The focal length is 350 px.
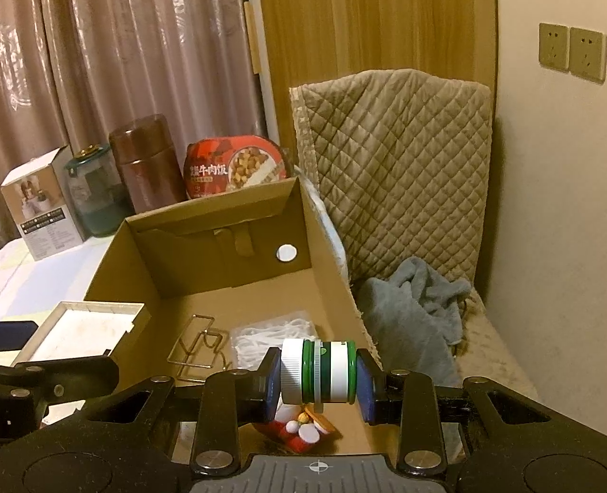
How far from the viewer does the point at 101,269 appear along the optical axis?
0.301 meters

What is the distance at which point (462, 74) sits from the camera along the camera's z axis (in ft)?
2.121

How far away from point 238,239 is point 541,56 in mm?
641

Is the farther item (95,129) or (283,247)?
(95,129)

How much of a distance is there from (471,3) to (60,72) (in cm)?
143.6

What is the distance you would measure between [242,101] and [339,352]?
1.450 meters

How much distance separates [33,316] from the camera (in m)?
0.453

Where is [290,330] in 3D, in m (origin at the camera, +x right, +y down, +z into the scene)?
(-0.013, 0.080, 0.338)

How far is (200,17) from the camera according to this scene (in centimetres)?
116.4

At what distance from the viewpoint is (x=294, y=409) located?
0.260m

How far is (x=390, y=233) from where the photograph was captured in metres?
0.730

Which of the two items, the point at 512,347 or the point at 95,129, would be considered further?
the point at 95,129

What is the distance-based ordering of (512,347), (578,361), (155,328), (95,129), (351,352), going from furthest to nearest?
1. (95,129)
2. (512,347)
3. (578,361)
4. (155,328)
5. (351,352)

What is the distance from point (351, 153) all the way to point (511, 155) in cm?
37.8

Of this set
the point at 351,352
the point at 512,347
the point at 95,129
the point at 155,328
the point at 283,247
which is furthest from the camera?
the point at 95,129

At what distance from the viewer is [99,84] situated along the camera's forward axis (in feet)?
3.945

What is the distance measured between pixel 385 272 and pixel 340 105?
366 mm

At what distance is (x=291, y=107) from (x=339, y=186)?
17.7 cm

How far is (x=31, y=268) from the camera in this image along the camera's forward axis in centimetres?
57.2

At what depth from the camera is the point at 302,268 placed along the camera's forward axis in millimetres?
454

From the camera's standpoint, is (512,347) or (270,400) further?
(512,347)

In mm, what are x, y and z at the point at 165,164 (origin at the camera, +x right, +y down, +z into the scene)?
(-238, -143, 572)

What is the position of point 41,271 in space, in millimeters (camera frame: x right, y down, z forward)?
(-514, 37, 559)
